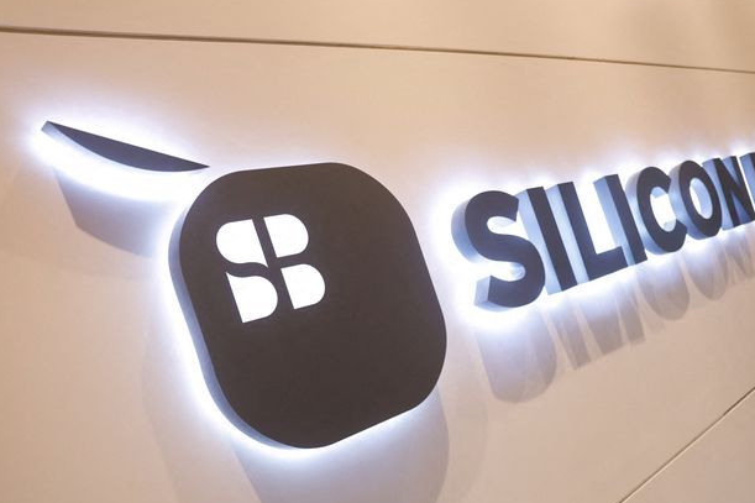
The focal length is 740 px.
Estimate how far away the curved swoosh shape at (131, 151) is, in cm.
130.1
